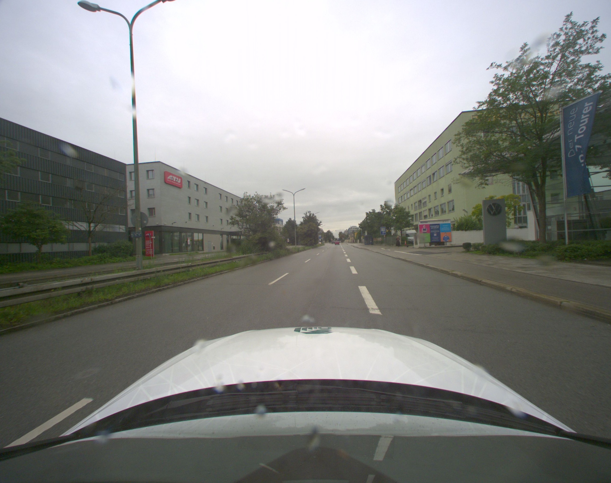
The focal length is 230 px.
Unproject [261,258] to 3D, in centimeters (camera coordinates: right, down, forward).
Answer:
(-372, 140, 1746)

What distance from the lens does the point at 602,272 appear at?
24.6 feet

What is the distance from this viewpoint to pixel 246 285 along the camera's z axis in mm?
8158

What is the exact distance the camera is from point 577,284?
6302mm

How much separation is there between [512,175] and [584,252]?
5.61m

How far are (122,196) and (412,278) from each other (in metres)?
35.4

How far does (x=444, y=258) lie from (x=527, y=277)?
767 cm

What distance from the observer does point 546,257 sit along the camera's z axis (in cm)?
1136

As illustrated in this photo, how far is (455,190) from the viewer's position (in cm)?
3626

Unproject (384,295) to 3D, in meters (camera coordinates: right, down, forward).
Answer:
(2.02, 1.47, 6.20)

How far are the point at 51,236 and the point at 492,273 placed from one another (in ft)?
98.9

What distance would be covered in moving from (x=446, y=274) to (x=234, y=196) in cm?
6254

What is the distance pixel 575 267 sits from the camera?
8629 mm

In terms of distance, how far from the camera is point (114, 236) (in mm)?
27904

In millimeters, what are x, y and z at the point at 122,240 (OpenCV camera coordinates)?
(-21126, 36, 25834)

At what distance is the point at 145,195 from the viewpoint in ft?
124

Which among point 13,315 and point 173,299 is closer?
point 13,315

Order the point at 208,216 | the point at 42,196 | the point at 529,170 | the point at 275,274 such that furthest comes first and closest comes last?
the point at 208,216, the point at 42,196, the point at 529,170, the point at 275,274

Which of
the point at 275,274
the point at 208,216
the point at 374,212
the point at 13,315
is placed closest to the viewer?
the point at 13,315

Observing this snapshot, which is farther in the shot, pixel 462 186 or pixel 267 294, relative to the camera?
pixel 462 186

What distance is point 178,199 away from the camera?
1646 inches

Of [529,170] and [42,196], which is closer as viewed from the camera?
[529,170]

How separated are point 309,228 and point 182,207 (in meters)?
25.9
